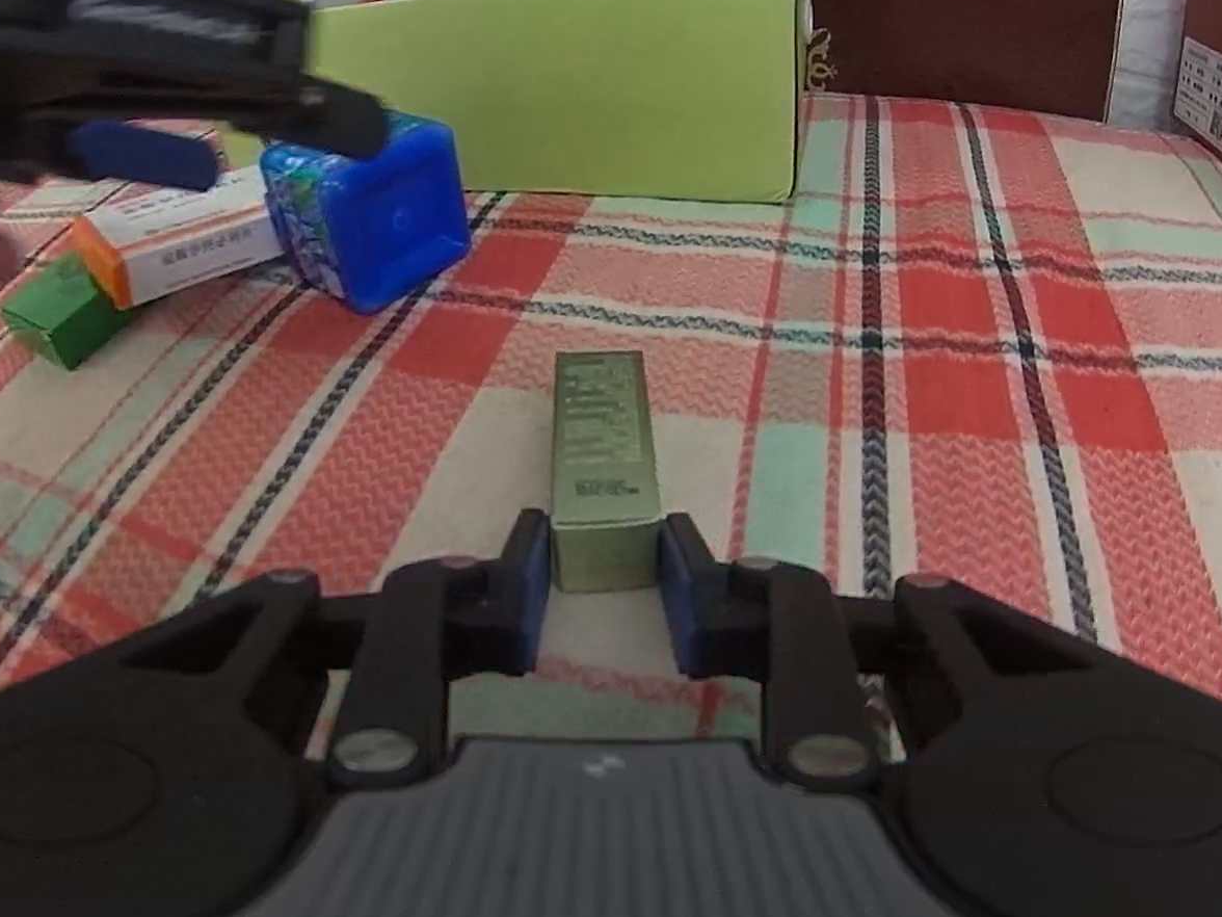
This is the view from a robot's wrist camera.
Q1. Looking at the picture, what's the actual width of the green box @ 607,504?
a. 1.9 cm b. 10.4 cm c. 3.4 cm d. 5.9 cm
A1. a

